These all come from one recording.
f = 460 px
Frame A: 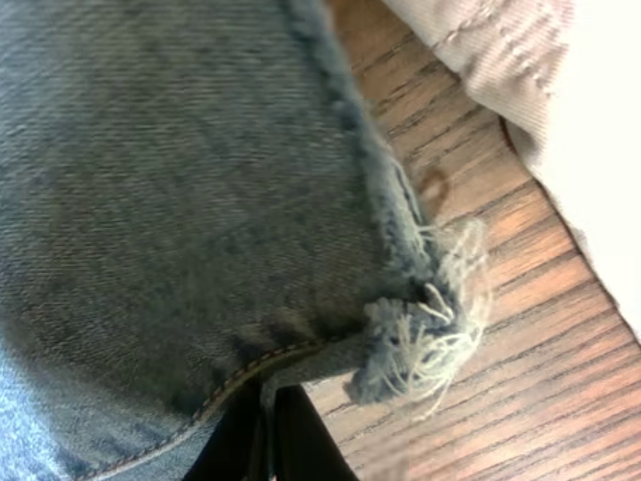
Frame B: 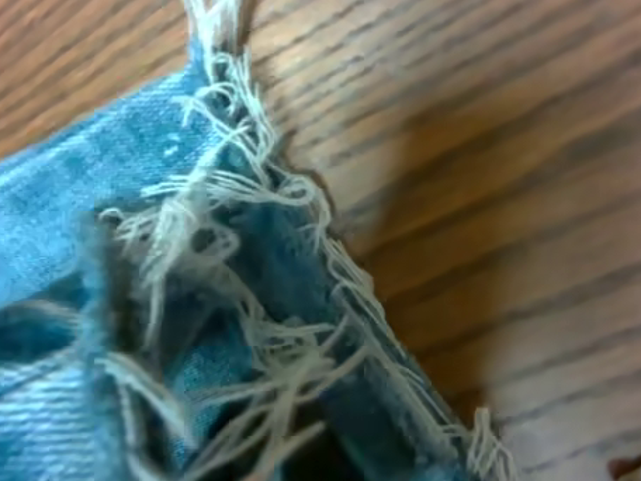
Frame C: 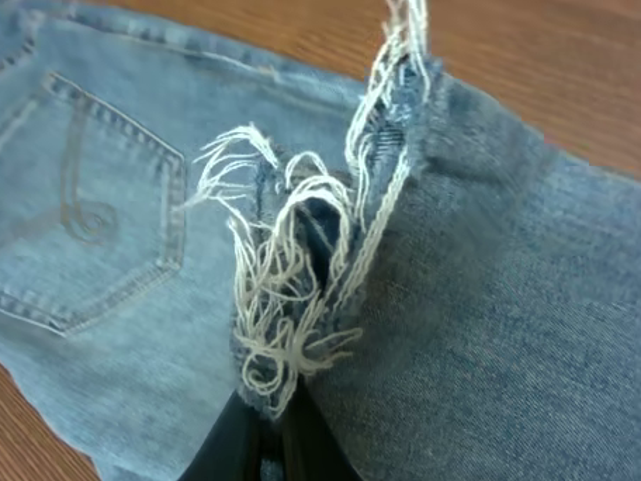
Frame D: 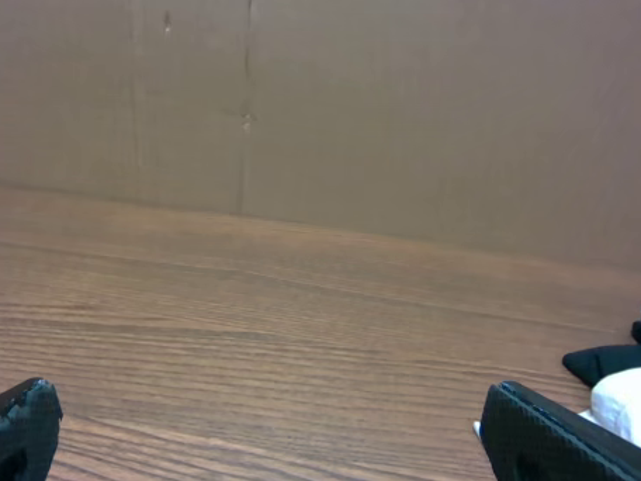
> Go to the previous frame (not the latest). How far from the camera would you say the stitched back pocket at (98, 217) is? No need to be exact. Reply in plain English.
Its depth is about 231 millimeters.
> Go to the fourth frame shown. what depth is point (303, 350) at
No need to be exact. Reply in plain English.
The depth is 394 millimeters.
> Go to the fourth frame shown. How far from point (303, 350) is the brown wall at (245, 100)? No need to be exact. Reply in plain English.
Looks like 330 millimeters.
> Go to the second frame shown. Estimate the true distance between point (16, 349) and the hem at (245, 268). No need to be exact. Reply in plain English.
I'd say 59 millimeters.
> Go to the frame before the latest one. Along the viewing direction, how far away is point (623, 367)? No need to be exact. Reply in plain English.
About 183 millimeters.
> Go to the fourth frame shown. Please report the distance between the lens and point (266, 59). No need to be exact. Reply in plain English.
Its depth is about 543 millimeters.
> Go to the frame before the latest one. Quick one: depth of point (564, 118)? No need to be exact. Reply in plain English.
Roughly 219 millimeters from the viewpoint.
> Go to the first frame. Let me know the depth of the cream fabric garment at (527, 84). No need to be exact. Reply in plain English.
Approximately 68 millimeters.
